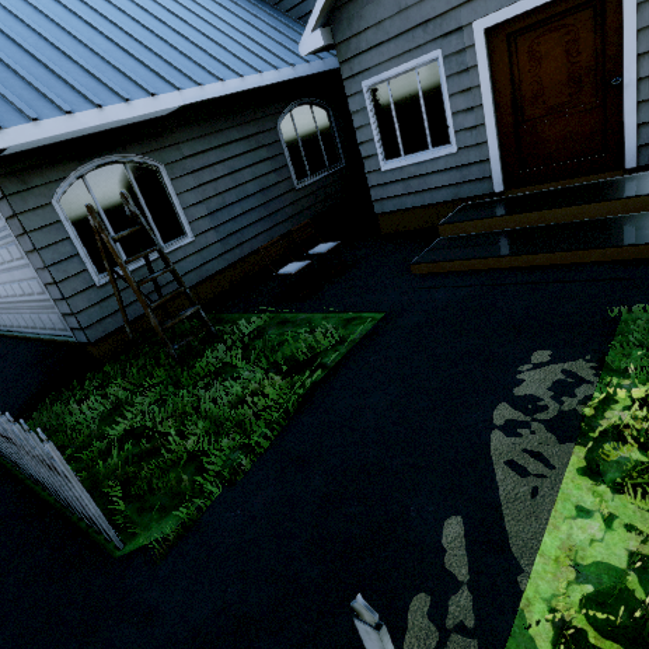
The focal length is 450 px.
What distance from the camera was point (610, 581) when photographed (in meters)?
2.10

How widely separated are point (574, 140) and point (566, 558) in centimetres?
595

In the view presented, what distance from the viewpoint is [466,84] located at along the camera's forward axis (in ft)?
22.3

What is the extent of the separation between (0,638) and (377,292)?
203 inches

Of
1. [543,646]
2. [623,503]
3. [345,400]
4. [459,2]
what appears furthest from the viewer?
[459,2]

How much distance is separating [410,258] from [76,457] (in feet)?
17.3

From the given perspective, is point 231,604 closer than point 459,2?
Yes

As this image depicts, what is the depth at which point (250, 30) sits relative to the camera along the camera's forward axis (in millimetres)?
9768

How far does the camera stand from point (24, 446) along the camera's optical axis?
140 inches

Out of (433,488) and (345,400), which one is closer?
(433,488)

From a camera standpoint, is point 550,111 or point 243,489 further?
point 550,111

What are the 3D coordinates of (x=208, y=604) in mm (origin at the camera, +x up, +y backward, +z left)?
(-1715, -2573, 714)

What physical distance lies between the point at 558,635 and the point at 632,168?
6117 millimetres

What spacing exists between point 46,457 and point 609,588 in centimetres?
356

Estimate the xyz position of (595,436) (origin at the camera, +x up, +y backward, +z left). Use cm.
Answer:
(-71, -287, -166)

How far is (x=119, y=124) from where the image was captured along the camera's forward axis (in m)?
6.86

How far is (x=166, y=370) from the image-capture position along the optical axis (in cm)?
600

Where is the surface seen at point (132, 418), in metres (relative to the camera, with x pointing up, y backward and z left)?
(-1.10, -4.99, 2.24)

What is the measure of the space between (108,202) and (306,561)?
631cm

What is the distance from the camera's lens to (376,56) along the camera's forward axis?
24.0 feet

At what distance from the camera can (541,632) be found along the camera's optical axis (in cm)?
199

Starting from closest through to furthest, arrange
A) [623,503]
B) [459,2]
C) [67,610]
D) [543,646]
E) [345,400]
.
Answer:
[543,646] < [623,503] < [67,610] < [345,400] < [459,2]

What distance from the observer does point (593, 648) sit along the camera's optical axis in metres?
1.88
